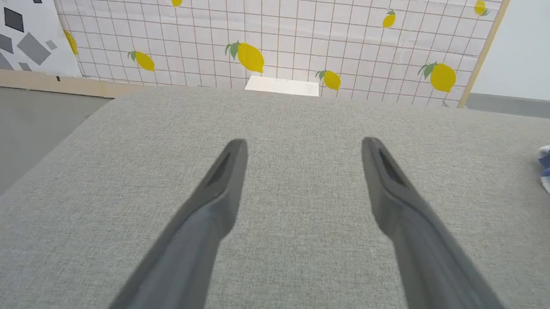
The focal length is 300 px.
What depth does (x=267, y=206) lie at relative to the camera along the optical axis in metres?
0.253

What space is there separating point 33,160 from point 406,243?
1051 millimetres

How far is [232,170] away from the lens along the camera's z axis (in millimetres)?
97

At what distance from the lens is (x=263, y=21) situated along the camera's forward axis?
2.660ft

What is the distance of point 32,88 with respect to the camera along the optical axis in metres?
1.073

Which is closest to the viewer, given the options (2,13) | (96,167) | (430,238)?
(430,238)

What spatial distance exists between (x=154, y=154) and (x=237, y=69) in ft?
2.199

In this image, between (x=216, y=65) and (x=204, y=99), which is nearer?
(x=204, y=99)

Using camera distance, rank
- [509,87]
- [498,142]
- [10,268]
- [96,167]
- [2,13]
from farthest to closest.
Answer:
[509,87] → [2,13] → [498,142] → [96,167] → [10,268]

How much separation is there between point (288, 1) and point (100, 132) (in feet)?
2.048

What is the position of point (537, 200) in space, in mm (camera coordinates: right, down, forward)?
(243, 43, 257)

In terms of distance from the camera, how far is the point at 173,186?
0.893 ft

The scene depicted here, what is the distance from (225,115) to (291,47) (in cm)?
56.8

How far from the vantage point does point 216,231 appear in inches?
3.34

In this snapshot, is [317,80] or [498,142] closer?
[498,142]

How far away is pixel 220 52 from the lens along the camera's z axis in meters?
0.892

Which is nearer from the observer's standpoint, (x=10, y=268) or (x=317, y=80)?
(x=10, y=268)

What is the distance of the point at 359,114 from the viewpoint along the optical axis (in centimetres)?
37.7

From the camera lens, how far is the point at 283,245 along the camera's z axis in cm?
22.5

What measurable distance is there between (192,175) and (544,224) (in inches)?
12.28

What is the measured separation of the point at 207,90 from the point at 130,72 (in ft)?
2.271

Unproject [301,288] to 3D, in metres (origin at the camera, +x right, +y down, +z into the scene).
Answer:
(0.017, 0.088, 0.201)

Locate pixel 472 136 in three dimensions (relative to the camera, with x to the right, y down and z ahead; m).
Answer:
(0.240, -0.022, 0.341)
